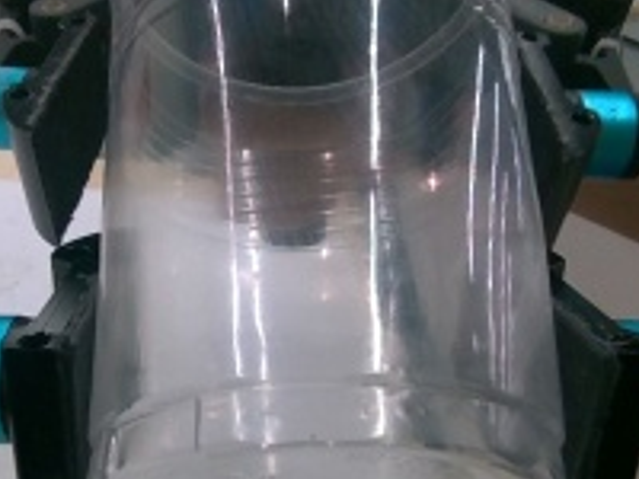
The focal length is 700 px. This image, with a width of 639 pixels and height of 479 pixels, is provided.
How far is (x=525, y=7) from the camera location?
0.15m

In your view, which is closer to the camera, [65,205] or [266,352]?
[266,352]

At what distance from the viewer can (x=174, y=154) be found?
0.267 feet

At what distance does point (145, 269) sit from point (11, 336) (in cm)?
1.9

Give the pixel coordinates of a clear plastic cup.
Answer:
(327, 234)

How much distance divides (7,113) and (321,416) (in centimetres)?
8.4

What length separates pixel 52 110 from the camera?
0.12 metres

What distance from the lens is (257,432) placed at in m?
0.07

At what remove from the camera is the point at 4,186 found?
483 mm

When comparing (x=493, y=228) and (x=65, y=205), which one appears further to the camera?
(x=65, y=205)

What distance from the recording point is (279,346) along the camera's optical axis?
72mm

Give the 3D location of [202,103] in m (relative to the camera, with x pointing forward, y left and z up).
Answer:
(0.081, 0.014, 0.016)

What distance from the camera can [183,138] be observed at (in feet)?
0.27

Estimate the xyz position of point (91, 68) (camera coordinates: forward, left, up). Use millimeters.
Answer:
(134, 45, 34)

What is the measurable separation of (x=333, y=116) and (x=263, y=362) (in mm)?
29

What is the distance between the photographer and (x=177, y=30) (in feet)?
0.28

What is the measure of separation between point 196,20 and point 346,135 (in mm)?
23
